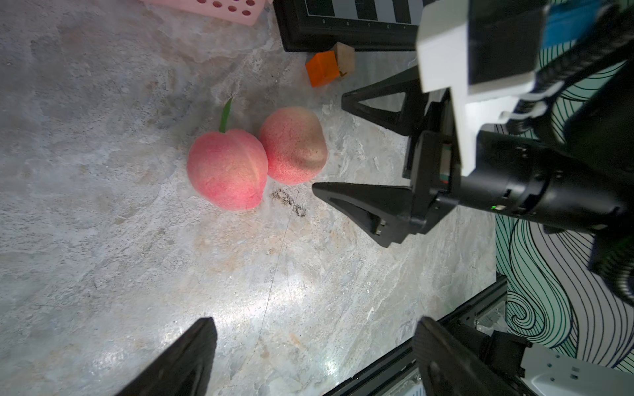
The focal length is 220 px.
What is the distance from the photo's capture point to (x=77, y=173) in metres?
0.196

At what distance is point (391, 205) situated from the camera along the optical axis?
0.526 ft

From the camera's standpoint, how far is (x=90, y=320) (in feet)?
0.670

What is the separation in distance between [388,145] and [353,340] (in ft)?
1.024

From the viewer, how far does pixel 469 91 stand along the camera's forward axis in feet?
0.364

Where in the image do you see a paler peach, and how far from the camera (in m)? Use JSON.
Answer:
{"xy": [295, 145], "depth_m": 0.233}

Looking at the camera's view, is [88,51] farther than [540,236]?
No

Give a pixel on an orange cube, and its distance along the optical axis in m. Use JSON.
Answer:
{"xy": [321, 69], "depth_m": 0.291}

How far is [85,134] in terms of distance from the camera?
0.197 m

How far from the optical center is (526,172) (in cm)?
15.5

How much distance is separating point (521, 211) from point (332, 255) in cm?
22.1

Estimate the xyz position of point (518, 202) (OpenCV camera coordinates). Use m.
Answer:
(0.150, 0.000, 0.161)

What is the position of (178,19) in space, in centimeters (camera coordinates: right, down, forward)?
(-14.0, -17.8, 23.0)

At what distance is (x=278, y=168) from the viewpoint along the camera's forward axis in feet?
0.785

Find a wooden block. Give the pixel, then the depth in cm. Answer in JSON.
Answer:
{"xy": [344, 56], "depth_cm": 30.2}

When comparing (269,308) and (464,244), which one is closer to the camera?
(269,308)

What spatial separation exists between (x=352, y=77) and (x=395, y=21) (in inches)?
3.77

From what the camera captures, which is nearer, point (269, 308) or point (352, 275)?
point (269, 308)

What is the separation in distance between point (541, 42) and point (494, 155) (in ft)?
0.268

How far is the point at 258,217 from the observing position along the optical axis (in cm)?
28.0

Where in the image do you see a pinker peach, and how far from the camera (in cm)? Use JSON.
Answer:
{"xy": [228, 170], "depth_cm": 20.5}
